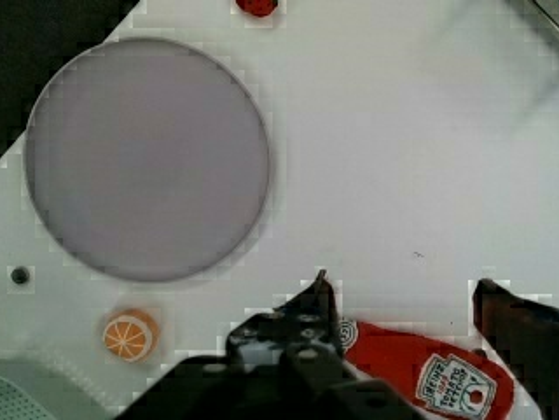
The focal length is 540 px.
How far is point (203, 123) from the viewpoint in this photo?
51.3 centimetres

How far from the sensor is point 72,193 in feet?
1.708

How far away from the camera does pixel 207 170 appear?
517 mm

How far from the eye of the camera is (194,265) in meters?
0.521

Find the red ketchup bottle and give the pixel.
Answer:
[425, 375]

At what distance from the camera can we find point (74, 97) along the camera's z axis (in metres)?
0.514

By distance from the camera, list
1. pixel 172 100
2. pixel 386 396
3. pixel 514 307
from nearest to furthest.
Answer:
pixel 386 396 → pixel 514 307 → pixel 172 100

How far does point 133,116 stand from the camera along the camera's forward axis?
0.512 meters

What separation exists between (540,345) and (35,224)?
1.636 ft

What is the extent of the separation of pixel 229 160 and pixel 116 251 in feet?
0.457

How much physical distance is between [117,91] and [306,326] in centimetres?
43.6

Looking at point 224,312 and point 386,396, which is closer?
point 386,396

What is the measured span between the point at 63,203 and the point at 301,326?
448 mm

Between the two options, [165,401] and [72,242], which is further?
[72,242]

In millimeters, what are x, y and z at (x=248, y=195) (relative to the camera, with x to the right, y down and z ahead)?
(-29, -14, 518)

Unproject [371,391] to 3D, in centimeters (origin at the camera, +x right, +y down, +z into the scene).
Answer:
(1.5, 2.9, 8.5)

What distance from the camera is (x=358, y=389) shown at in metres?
0.085

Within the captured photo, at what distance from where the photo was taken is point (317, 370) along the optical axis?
0.329 ft
